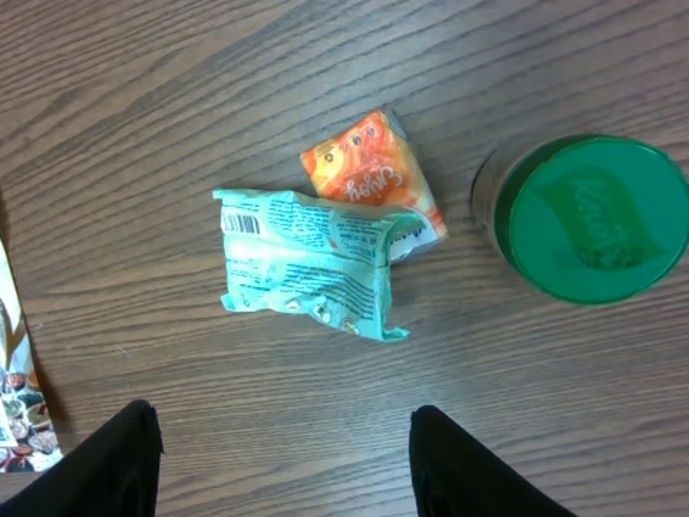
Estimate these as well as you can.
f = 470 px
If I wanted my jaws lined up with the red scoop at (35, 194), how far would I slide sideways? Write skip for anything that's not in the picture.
skip
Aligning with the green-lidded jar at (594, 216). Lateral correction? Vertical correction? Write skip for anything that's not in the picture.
11.3 centimetres to the right and 1.2 centimetres up
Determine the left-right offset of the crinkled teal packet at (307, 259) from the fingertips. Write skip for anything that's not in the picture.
0.5 centimetres to the right
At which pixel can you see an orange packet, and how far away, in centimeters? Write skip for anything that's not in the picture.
(371, 170), 24.0 centimetres
